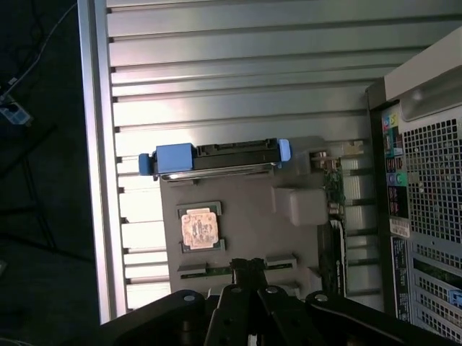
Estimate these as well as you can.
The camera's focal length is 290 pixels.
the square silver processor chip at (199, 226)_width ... 1.7 inches
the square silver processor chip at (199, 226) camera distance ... 13.7 inches
